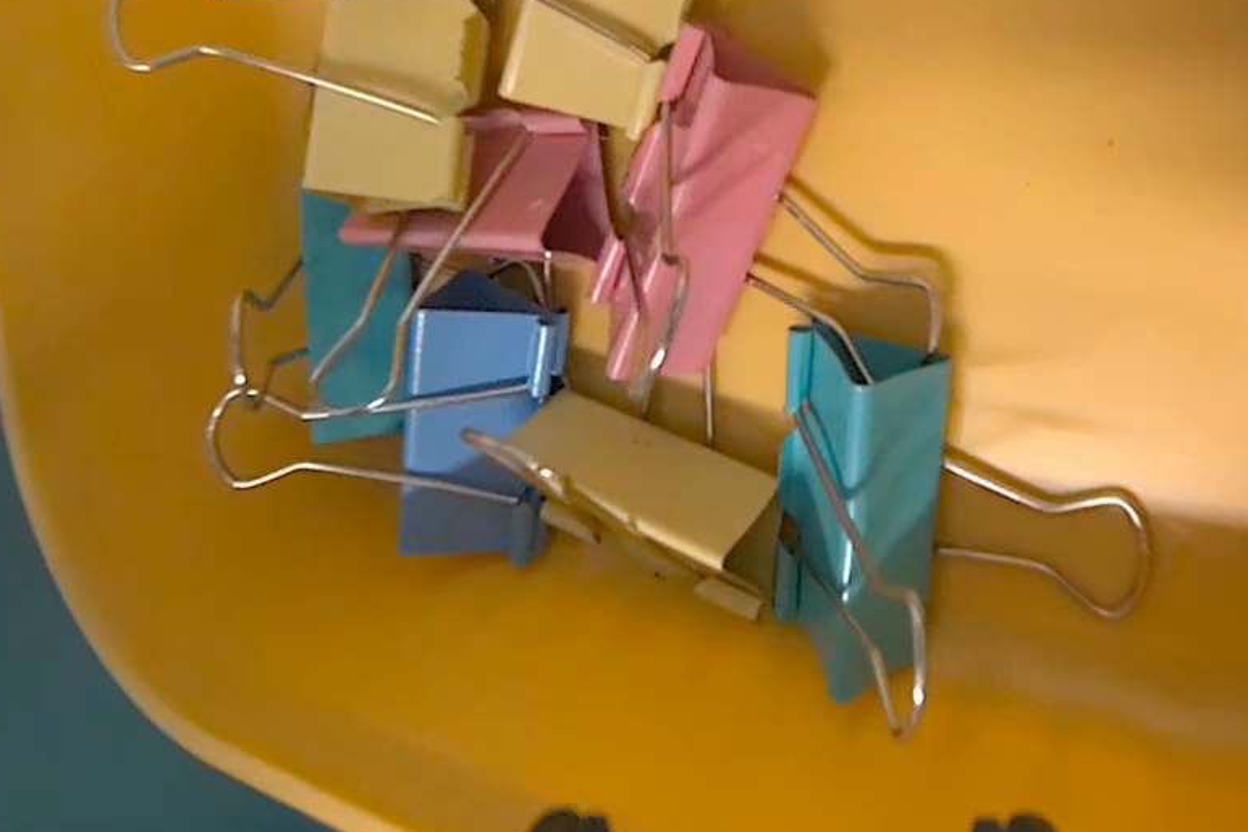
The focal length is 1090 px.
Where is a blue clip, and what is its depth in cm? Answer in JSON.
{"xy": [490, 336], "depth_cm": 20.1}
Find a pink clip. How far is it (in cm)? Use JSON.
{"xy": [737, 113], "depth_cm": 16.8}
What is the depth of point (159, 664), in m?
0.189
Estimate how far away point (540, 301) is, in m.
0.206
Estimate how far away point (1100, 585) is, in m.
0.169
